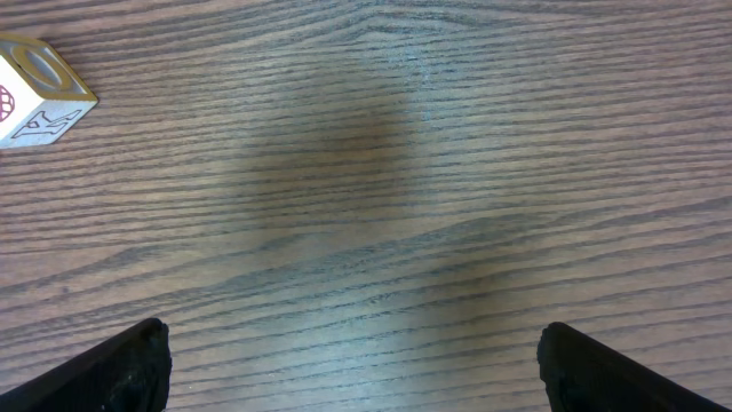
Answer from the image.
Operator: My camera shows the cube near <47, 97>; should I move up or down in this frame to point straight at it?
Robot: In this camera frame, the fingers aim at the cube near <47, 97> once they move up.
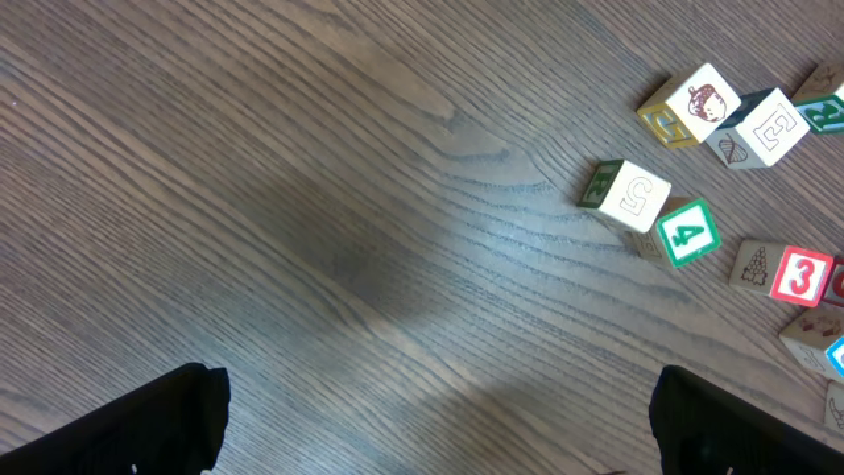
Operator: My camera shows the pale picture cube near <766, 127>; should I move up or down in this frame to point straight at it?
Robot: In this camera frame, the fingers aim at the pale picture cube near <766, 127> once they move up.
